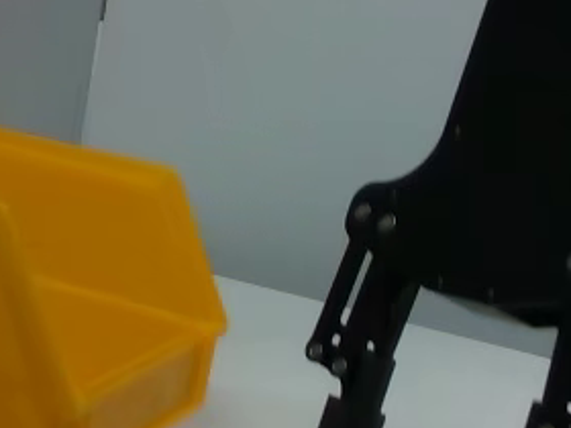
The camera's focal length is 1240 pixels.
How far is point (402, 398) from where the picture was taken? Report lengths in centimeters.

67.3 centimeters

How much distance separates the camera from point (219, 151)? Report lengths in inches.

35.8 inches

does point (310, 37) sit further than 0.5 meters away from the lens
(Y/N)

Y

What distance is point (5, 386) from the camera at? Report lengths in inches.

16.0 inches

